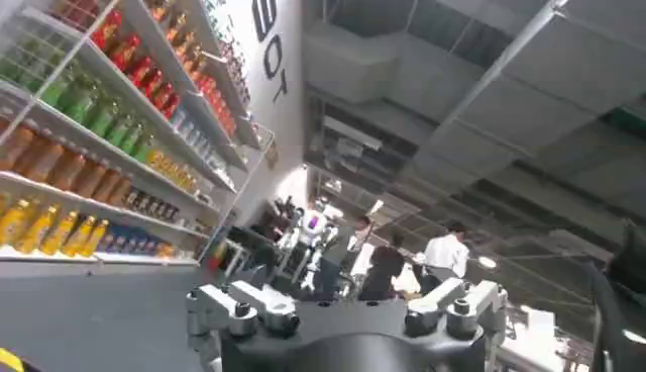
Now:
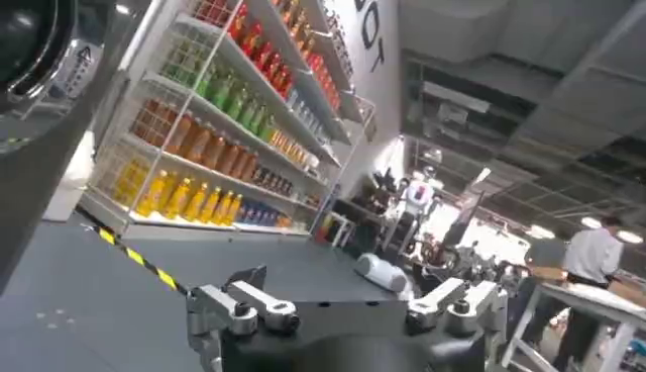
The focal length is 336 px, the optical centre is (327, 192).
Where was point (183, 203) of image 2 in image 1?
[15, 231]
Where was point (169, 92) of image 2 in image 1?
[2, 96]
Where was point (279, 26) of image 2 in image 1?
[161, 42]
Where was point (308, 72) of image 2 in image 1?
[197, 94]
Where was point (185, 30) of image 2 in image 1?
[33, 27]
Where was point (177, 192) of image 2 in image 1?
[7, 217]
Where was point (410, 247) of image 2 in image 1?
[303, 275]
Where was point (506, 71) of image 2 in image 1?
[394, 114]
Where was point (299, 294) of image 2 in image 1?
[168, 335]
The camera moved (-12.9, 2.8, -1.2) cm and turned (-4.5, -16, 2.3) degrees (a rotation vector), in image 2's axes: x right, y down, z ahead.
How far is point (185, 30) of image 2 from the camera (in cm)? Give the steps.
Same point in image 1: (33, 27)
Lens distortion: small
Without the rotation = (33, 27) rotated by (4.5, 16, -2.3) degrees = (156, 34)
Shift in x = 156 - 185 = -29 px
Pixels from centre = 156 - 327 = -171 px
Depth = (focal length × move right - pixels from centre × move ahead) / shift = (336 × (-12.9) - (-171) × (-1.2)) / (-29) = (-4334.4 - 205.2) / (-29) = -4539.6 / (-29) = 156.5 cm
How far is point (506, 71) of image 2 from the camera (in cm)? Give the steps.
Same point in image 1: (394, 114)
Lens distortion: small
Without the rotation = (394, 114) rotated by (4.5, 16, -2.3) degrees = (499, 71)
Shift in x = 499 - 506 = -7 px, too small to triangulate
Estimated depth ≈ 480.5 cm
